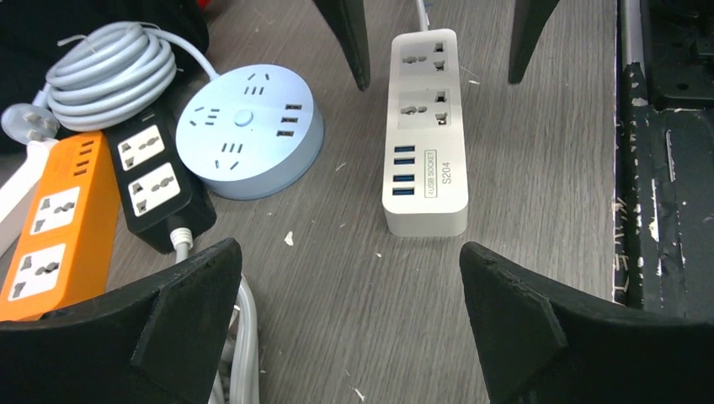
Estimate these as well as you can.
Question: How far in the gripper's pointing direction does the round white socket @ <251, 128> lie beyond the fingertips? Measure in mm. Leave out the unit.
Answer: 129

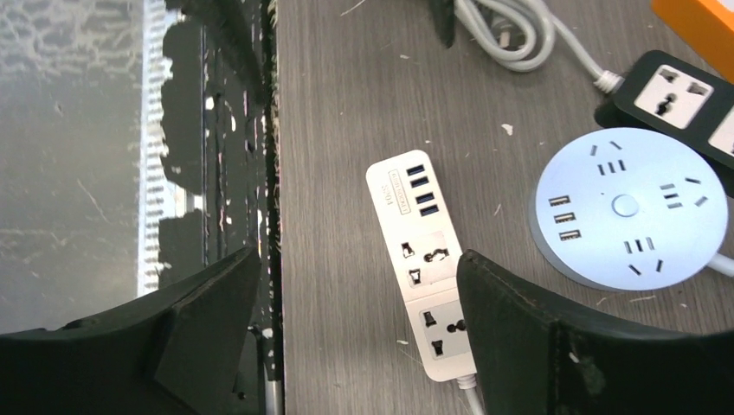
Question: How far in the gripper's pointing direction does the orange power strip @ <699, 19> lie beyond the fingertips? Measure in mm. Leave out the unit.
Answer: 186

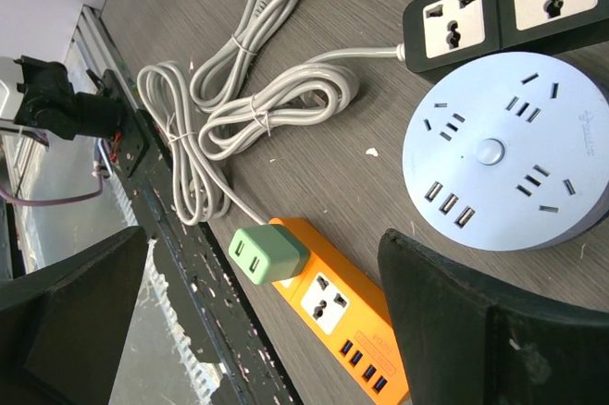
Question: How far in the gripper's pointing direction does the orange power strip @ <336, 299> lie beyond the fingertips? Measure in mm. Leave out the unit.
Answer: 40

